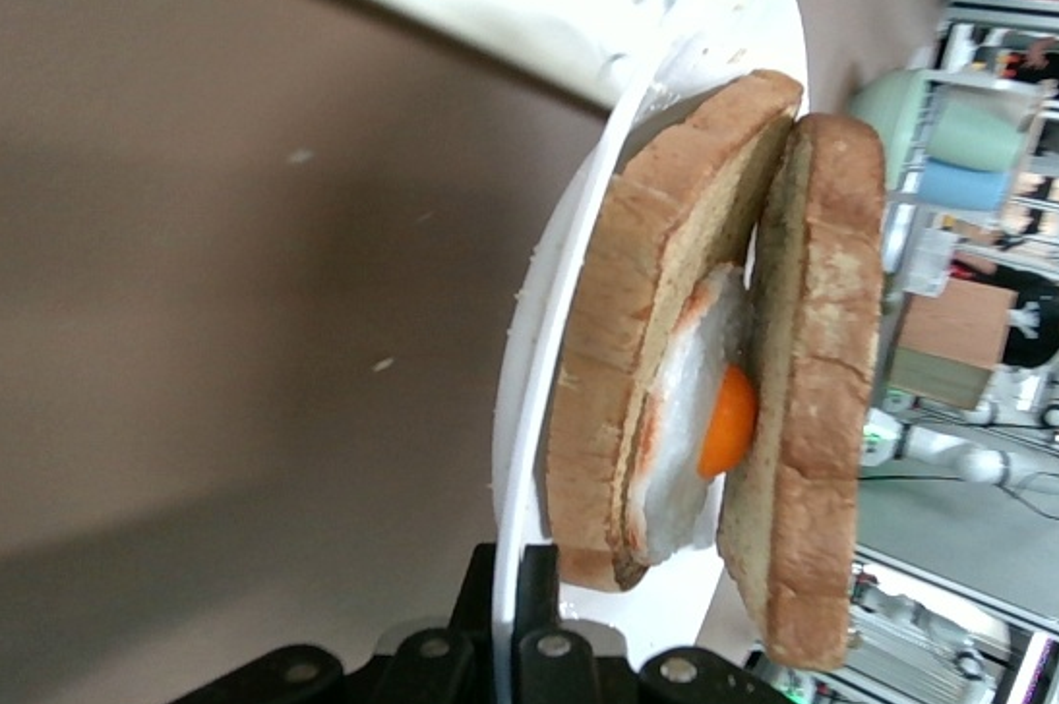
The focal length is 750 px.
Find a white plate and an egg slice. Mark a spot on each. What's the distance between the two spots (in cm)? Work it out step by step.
White plate: at (750, 26), depth ≈ 18.6 cm
Egg slice: at (697, 420), depth ≈ 18.1 cm
Gap in the image plane ≈ 9.9 cm
Depth gap = 18.6 − 18.1 = 0.5 cm
Straight-line distance = √(gap in the image plane² + depth gap²) = √(9.9² + 0.5²) = 9.9 cm
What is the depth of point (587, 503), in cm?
16.4
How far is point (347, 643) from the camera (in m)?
0.235
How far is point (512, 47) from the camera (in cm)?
22.7
